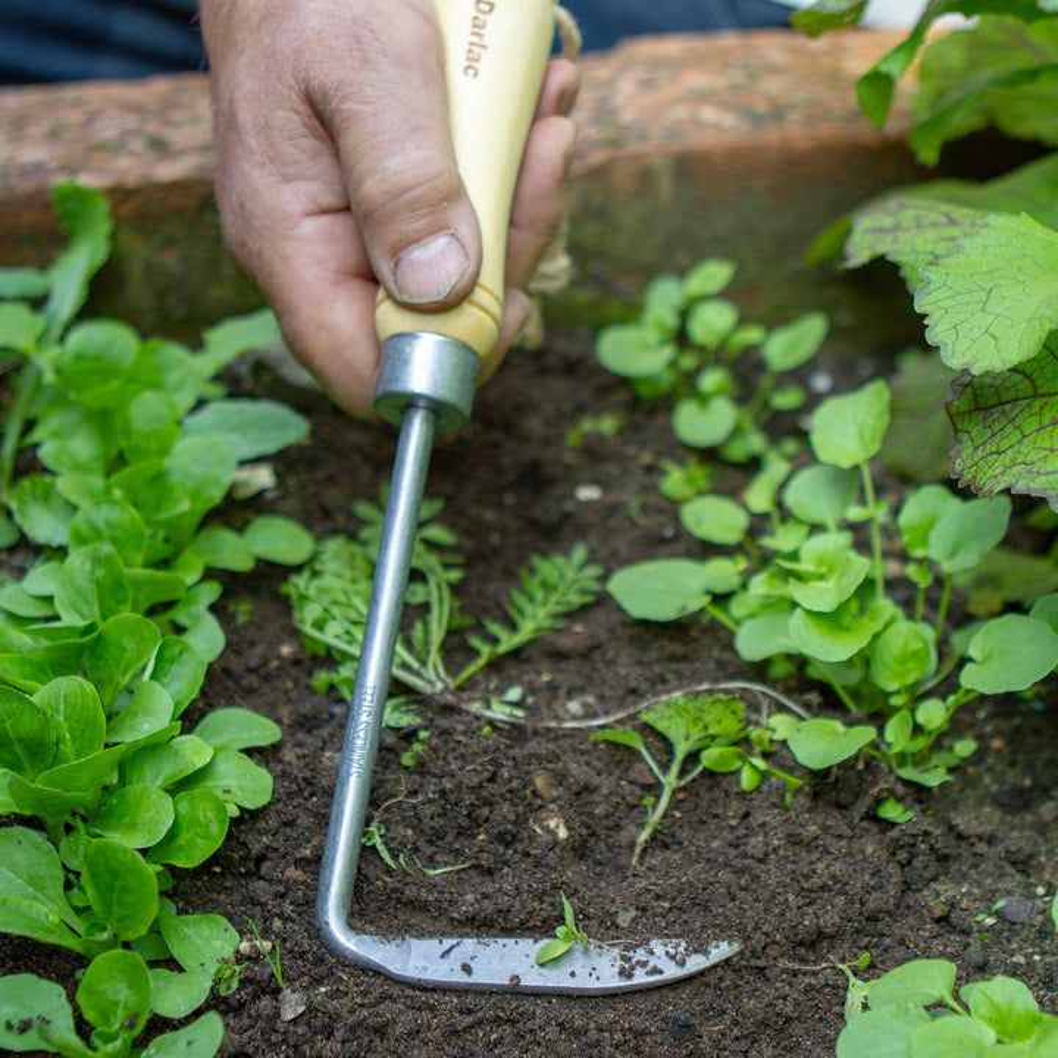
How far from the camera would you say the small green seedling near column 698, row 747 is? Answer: 39.1 centimetres.
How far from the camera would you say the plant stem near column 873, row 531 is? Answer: 40.6 centimetres.
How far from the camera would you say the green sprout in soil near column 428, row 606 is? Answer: 43.3 centimetres.
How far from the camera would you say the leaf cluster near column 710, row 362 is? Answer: 50.9 centimetres.
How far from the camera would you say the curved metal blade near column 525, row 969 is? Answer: 35.5 centimetres.
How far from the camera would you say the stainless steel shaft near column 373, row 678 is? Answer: 36.8 centimetres.
